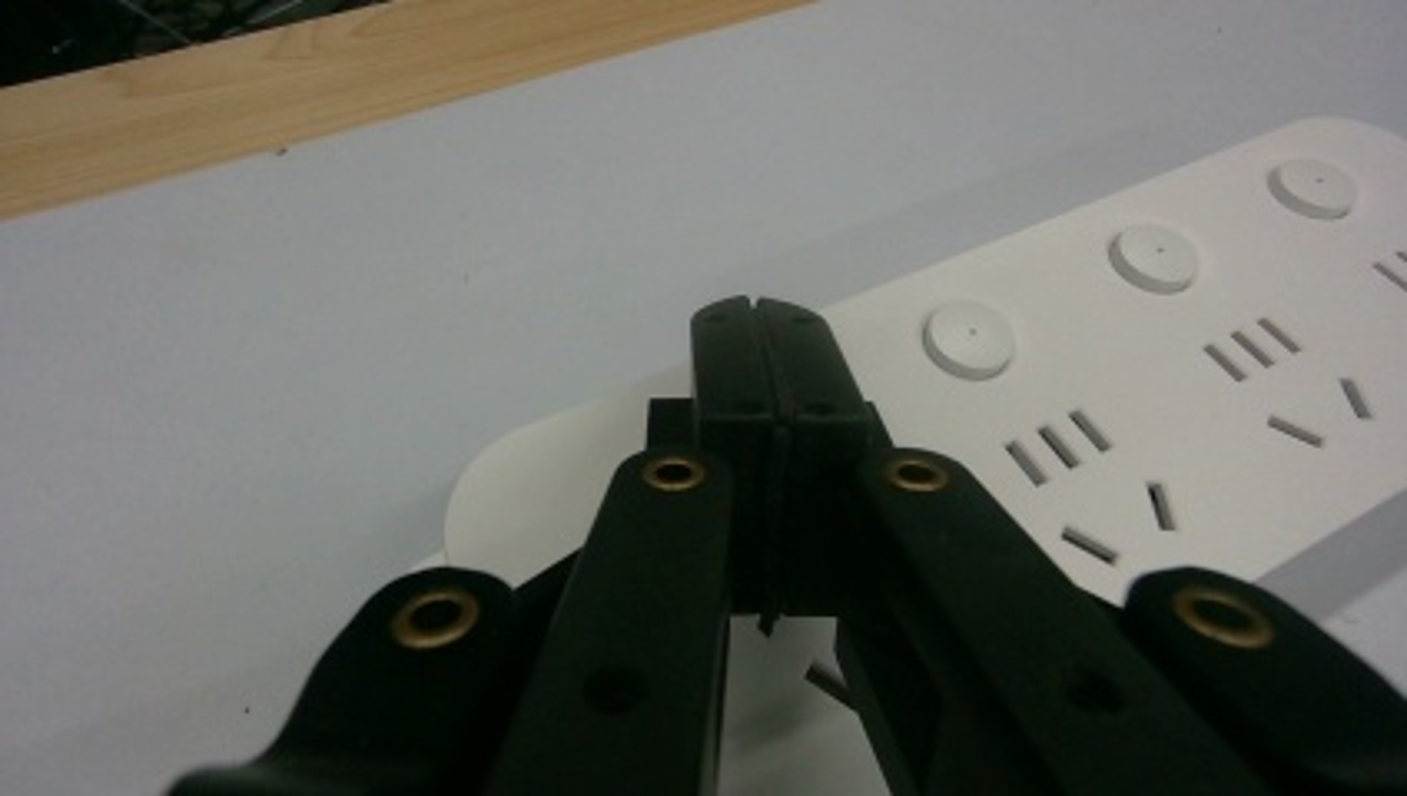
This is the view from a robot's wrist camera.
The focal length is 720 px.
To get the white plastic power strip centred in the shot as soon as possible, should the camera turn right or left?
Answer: right
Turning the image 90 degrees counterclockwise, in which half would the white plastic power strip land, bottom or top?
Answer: top
